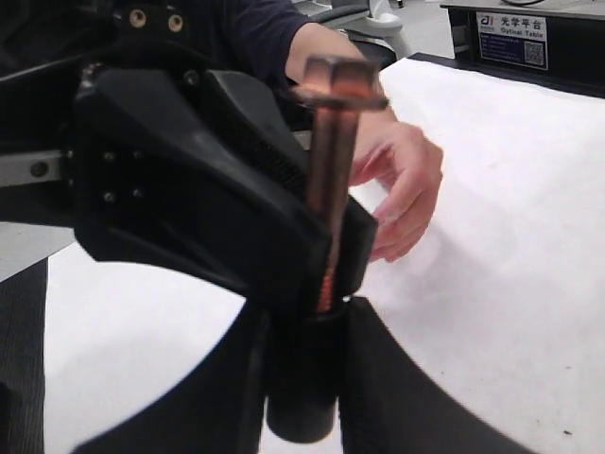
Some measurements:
Straight-line distance, the black sleeve at <300, 408> to pixel <337, 379>: 1.1cm.
Pixel <453, 266> sits 36.7cm from the camera.
From pixel <169, 412> to pixel <137, 16> it is 11.2cm.
Of pixel <377, 390> and the black sleeve at <300, 408>, the one farther from the camera is the black sleeve at <300, 408>.
